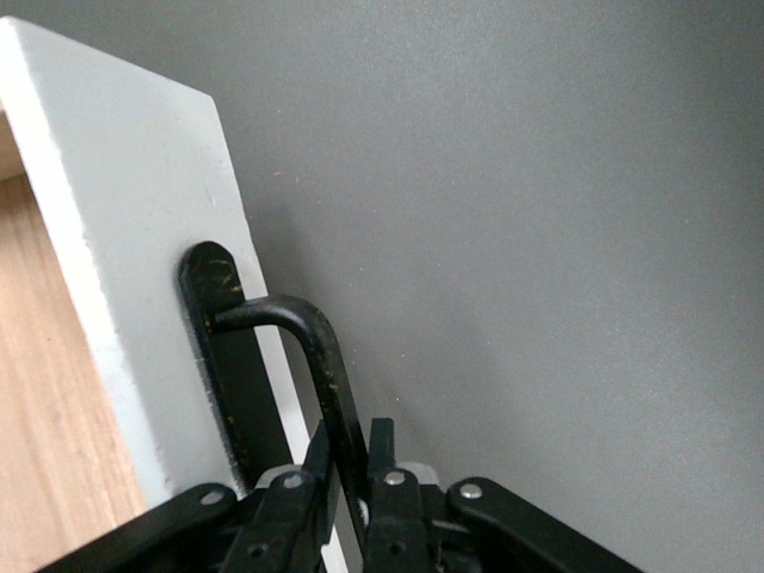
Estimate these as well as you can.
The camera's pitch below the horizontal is 78°.
